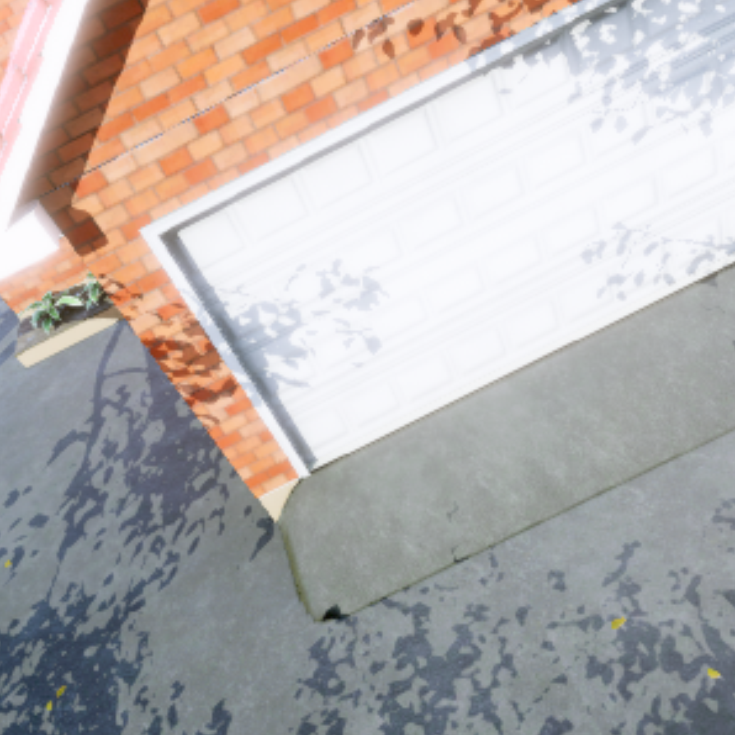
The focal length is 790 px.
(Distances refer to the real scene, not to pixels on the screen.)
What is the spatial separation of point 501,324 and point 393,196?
1.53m

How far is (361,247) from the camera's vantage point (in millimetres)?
5867

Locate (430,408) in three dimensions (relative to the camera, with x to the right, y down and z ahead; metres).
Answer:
(0.53, 0.38, 6.78)

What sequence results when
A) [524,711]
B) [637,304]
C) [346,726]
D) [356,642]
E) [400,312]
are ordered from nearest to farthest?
[524,711] → [346,726] → [356,642] → [400,312] → [637,304]

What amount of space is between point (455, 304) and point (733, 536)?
2638 mm

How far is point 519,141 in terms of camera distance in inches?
227

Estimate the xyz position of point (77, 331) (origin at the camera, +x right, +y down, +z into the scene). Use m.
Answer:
(-4.01, -0.45, 10.90)

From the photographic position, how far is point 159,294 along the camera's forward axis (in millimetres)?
5512

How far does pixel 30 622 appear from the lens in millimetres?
7126

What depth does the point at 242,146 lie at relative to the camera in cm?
514

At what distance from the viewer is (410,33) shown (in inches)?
199

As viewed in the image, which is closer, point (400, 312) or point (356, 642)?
point (356, 642)

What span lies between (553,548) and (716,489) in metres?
1.21

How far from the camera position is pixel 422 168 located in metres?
5.67

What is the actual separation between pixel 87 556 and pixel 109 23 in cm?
496

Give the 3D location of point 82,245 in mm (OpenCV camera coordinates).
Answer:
(-1857, -770, 5191)

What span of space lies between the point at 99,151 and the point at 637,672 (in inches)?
182

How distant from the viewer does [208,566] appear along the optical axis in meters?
6.84

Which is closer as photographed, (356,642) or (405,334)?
(356,642)

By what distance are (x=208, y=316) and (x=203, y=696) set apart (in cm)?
288

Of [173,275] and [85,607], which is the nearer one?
[173,275]

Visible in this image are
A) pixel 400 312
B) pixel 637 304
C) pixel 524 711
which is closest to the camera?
pixel 524 711

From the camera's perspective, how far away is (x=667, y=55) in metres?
5.73
